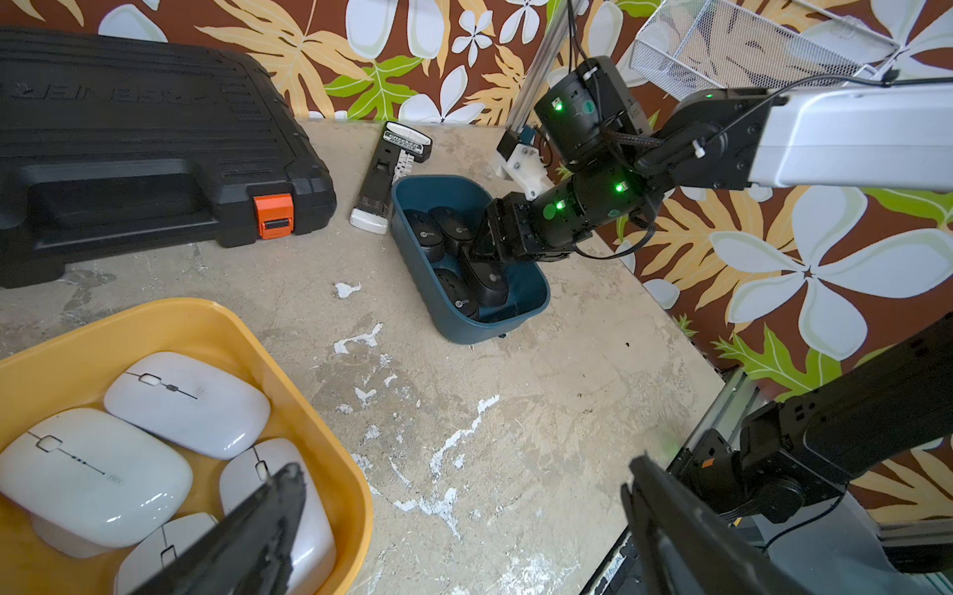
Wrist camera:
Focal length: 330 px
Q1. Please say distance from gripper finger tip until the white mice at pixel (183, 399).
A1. ~280mm

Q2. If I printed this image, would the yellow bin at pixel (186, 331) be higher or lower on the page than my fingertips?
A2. higher

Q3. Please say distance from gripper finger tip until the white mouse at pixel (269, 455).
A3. ~248mm

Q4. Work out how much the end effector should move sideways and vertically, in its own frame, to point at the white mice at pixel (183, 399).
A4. left 225mm and down 99mm

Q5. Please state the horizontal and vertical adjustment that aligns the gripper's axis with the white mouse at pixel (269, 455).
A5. left 163mm and down 142mm

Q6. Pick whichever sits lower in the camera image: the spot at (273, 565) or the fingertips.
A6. the spot at (273, 565)

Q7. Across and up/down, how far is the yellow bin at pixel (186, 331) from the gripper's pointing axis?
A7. left 243mm and down 68mm

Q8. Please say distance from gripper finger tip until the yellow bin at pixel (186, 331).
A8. ~308mm

